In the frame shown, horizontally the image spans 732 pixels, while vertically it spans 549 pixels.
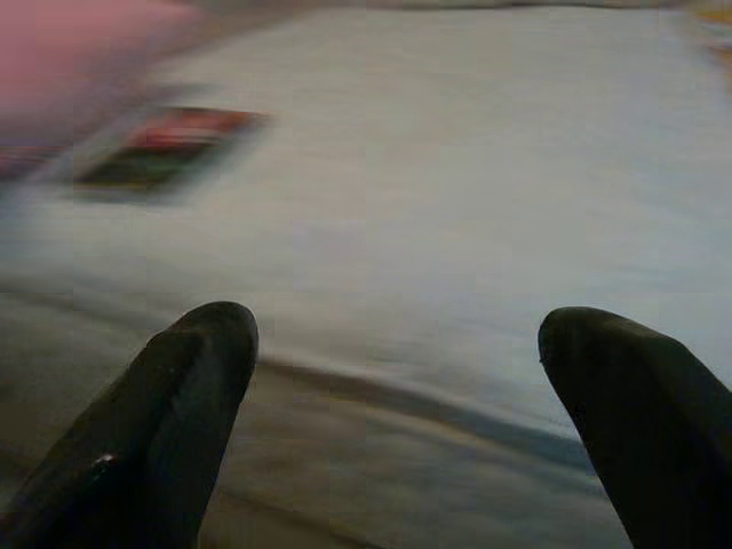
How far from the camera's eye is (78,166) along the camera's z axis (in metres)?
0.495

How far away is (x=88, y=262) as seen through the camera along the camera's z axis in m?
0.418

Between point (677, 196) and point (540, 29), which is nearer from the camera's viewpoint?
point (677, 196)

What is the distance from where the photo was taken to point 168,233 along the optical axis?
1.348 ft

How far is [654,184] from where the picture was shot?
0.404 m

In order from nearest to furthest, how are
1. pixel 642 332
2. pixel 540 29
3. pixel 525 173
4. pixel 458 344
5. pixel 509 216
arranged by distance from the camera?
pixel 642 332 → pixel 458 344 → pixel 509 216 → pixel 525 173 → pixel 540 29

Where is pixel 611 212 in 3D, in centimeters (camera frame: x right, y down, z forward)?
(19.5, -5.1, 37.8)

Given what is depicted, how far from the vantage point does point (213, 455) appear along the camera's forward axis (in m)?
0.080

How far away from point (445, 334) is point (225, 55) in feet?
2.507

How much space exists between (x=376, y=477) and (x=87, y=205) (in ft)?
1.226

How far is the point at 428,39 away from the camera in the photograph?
0.858 m

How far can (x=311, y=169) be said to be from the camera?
46.3cm

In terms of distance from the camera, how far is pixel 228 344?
8.6 cm

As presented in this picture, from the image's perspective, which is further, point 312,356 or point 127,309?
point 127,309

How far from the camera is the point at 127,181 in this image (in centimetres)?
46.5

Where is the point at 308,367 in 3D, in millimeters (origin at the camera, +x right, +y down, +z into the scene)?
(-46, 67, 331)

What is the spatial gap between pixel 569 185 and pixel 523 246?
0.102m

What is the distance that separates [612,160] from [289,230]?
31.4 centimetres

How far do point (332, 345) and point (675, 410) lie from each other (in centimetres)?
28.0

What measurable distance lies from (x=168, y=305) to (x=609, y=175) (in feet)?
1.333

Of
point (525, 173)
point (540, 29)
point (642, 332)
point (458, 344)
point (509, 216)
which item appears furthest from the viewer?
point (540, 29)

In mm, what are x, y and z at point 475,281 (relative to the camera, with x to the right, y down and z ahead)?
(74, 5, 335)

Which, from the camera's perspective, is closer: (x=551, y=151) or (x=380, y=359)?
(x=380, y=359)
